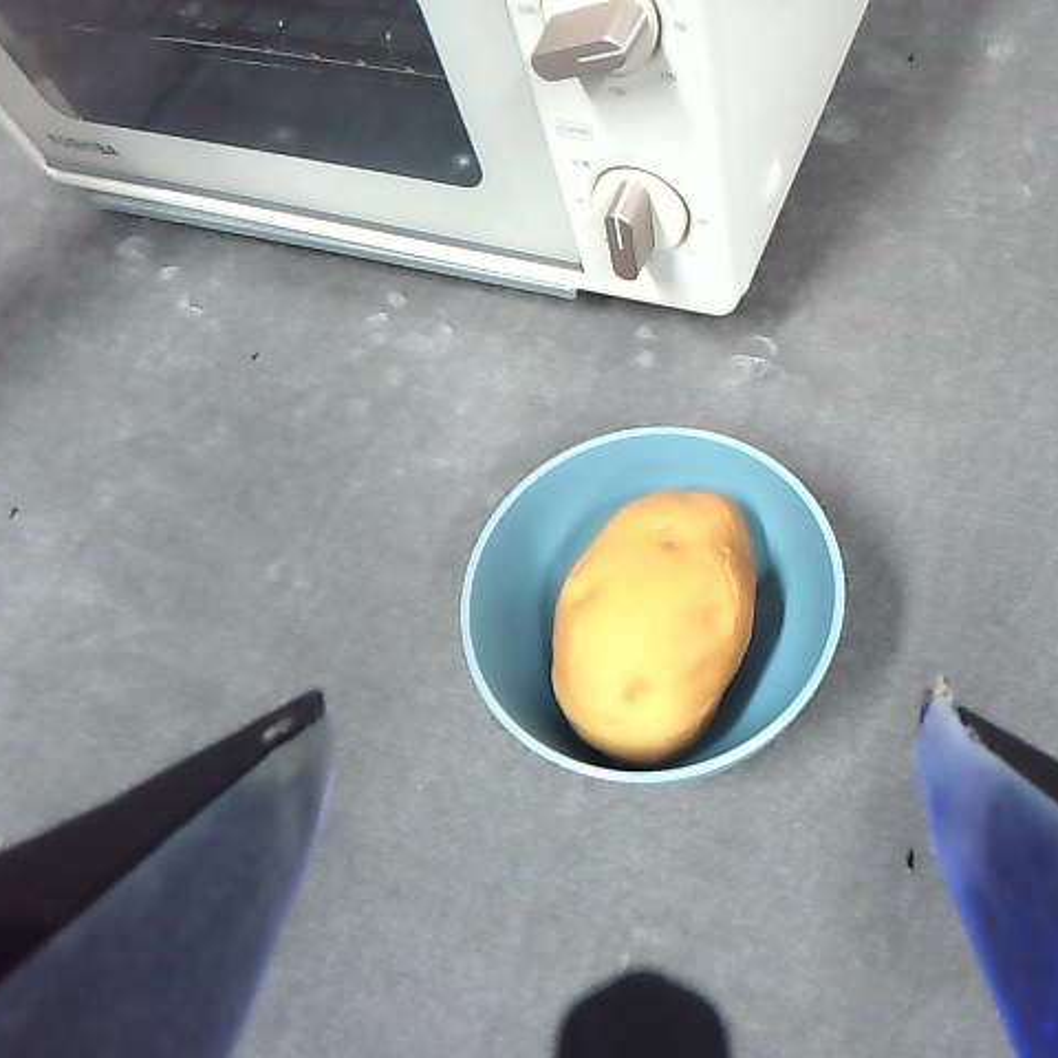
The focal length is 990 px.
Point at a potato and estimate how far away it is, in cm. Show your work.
Position in the image: (655, 627)
Edge pixels: (554, 616), (753, 636)
Span in pixels = √((753 - 554)² + (636 - 616)²) = 200 px
Actual span ≈ 6.4 cm
Distance = focal length · actual span / span in pixels = 990 · 6.4 / 200 = 31.7 cm
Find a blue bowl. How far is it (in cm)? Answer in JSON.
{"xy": [508, 578], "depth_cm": 33.6}
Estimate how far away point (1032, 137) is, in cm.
44.6
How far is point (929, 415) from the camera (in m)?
0.386
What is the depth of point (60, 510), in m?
0.430
